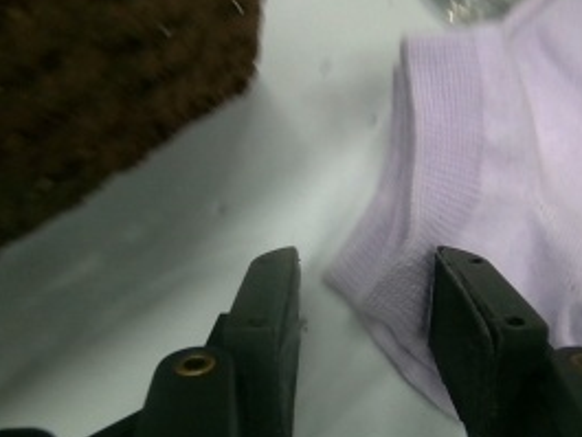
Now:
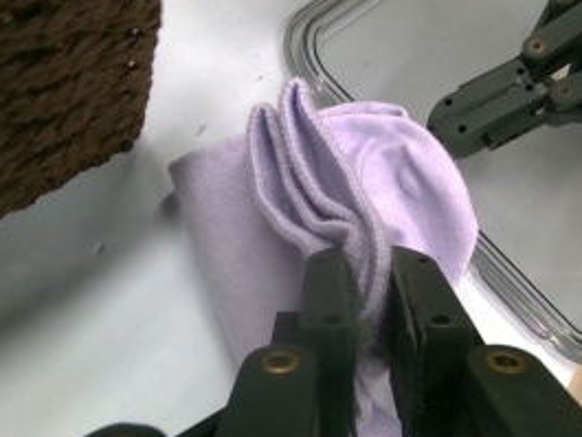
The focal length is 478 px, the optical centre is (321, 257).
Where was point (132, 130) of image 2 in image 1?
[246, 64]
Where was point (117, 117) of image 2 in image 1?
[226, 45]
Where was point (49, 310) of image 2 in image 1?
[168, 279]
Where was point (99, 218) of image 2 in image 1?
[217, 172]
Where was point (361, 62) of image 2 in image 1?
out of view
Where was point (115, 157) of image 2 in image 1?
[228, 100]
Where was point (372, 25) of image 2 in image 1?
out of view
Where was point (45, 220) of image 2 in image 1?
[158, 178]
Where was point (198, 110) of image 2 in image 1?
[319, 43]
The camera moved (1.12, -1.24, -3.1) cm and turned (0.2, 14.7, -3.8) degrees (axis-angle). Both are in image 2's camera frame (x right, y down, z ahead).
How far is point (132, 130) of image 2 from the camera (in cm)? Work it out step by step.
Match in image 1: (246, 64)
Lens distortion: small
With the camera's turn undone = (246, 64) rotated by (-0.2, -14.7, 3.8) degrees = (127, 43)
Disparity in y = 43 - 130 = -87 px
Pixels from centre = 43 - 257 = -214 px
Depth = (focal length * move down - pixels from centre * move ahead) / disparity = (478 * (-1.24) - (-214) * (-3.1)) / (-87) = (-592.72 - 663.4) / (-87) = -1256.12 / (-87) = 14.4 cm
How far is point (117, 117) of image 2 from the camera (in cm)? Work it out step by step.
Match in image 1: (226, 45)
Lens distortion: small
With the camera's turn undone = (226, 45) rotated by (-0.2, -14.7, 3.8) degrees = (105, 18)
Disparity in y = 18 - 117 = -99 px
Pixels from centre = 18 - 257 = -239 px
Depth = (focal length * move down - pixels from centre * move ahead) / disparity = (478 * (-1.24) - (-239) * (-3.1)) / (-99) = (-592.72 - 740.9) / (-99) = -1333.62 / (-99) = 13.5 cm
